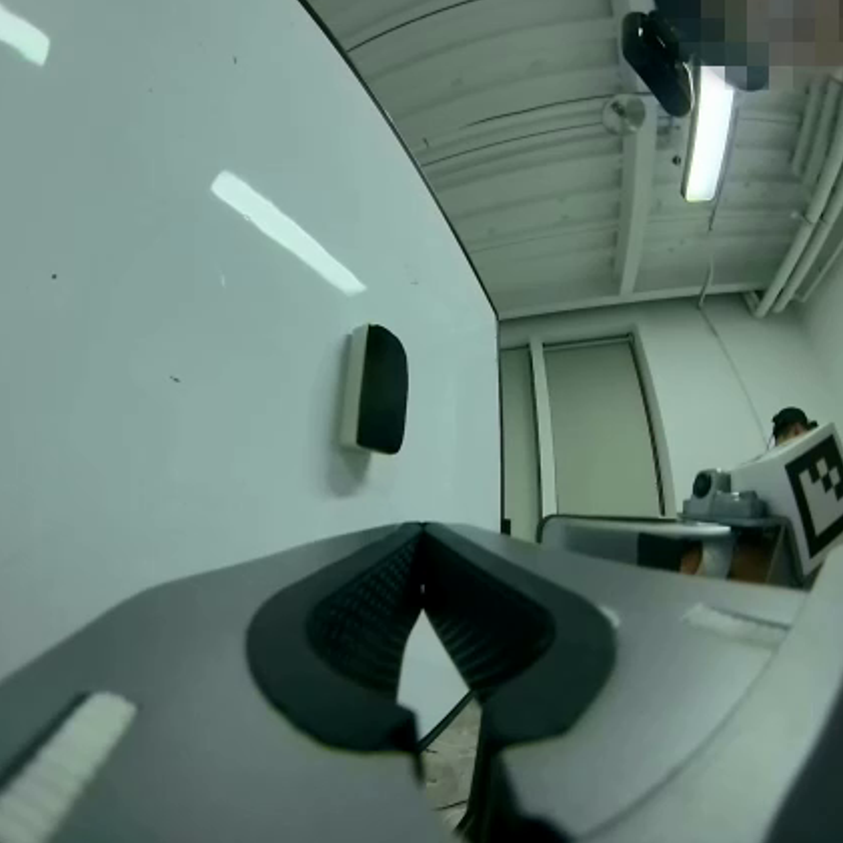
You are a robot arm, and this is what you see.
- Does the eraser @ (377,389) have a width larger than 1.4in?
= yes
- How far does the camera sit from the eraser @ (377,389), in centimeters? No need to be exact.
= 25
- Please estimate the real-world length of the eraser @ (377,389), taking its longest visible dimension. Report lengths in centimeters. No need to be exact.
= 11
